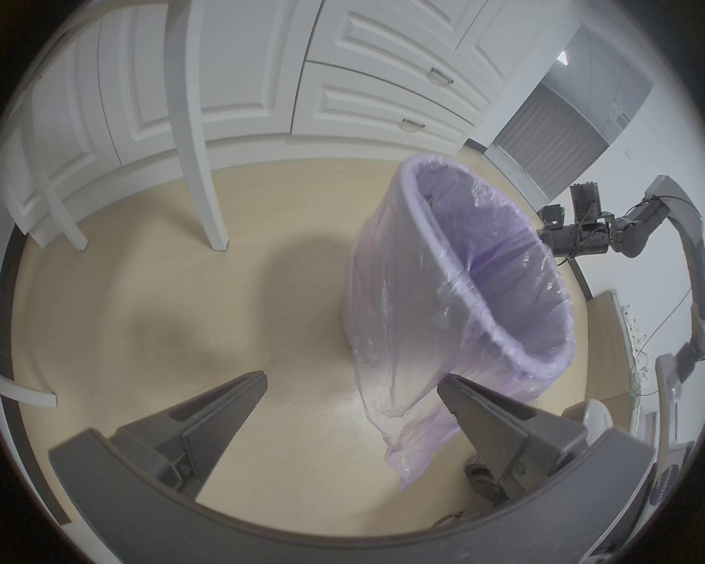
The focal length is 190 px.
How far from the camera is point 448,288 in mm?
83

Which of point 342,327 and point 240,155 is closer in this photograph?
point 342,327

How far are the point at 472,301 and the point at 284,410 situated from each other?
0.861 feet

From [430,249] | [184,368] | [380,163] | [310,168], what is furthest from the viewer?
[380,163]

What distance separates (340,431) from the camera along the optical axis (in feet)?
0.749

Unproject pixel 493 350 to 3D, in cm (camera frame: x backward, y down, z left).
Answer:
(-7.7, 3.3, -6.9)

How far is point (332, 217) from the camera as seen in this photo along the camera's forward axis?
1.344ft

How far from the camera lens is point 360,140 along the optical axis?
509 mm

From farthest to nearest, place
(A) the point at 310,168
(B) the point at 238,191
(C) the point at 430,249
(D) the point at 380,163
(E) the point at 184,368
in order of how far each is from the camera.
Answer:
1. (D) the point at 380,163
2. (A) the point at 310,168
3. (B) the point at 238,191
4. (E) the point at 184,368
5. (C) the point at 430,249

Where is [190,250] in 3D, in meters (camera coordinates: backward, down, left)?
(-0.272, -0.058, 0.288)

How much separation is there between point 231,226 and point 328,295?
0.233 m

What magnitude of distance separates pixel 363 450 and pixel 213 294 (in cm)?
32.8

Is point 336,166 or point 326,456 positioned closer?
point 326,456

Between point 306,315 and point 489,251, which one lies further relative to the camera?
point 306,315

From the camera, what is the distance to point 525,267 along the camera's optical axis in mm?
190

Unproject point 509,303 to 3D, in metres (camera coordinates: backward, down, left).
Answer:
(-0.201, 0.026, -0.202)

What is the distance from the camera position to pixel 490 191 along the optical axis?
0.631 feet

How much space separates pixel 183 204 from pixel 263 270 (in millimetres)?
254

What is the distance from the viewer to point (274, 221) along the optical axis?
1.173 ft

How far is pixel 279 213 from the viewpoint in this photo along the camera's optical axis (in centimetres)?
37.0

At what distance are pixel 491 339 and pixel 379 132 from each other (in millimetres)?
647

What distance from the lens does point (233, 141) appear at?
13.09 inches

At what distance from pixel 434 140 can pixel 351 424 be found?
0.916 metres
